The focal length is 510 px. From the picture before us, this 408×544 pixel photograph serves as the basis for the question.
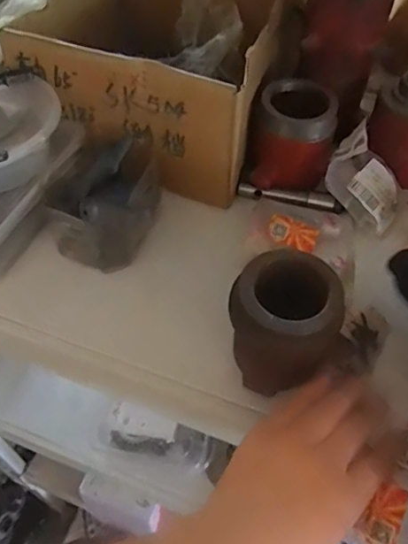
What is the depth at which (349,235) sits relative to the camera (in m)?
0.431

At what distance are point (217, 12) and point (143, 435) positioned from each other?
47.6 cm

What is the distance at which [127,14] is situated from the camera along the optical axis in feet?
1.769

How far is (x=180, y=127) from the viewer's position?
39.6 centimetres

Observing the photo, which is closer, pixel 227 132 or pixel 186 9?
pixel 227 132

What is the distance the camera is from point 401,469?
315 mm

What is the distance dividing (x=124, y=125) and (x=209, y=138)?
7.8 cm

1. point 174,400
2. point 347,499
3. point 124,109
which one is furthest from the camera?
point 124,109

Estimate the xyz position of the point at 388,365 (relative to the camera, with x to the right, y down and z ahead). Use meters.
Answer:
(0.130, 0.066, 0.363)

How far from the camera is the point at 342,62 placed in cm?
43.5

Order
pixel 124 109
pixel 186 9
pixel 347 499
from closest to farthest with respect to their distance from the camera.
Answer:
pixel 347 499 → pixel 124 109 → pixel 186 9

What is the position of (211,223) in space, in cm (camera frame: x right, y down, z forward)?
(0.7, -4.3, 44.5)

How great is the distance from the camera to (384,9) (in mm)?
401

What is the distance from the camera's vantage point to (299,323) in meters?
0.303

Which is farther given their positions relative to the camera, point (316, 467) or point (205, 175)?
point (205, 175)

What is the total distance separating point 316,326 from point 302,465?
3.03 inches

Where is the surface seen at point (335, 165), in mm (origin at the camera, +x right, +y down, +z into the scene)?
(114, -92, 437)

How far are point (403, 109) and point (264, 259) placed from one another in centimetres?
20.5

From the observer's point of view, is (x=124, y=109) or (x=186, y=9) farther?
(x=186, y=9)

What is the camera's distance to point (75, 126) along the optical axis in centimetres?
43.4

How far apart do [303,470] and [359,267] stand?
0.194 meters

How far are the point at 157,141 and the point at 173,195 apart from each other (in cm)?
5.9

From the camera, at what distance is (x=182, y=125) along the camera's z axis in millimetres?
393
